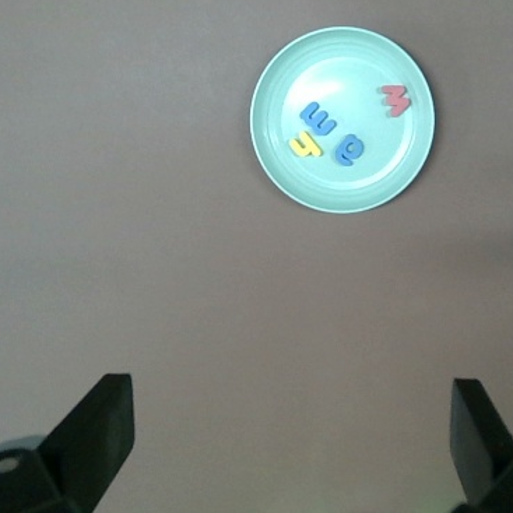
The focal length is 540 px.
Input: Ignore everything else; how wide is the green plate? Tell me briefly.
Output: About 200 mm.
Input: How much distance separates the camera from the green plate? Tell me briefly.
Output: Roughly 585 mm.
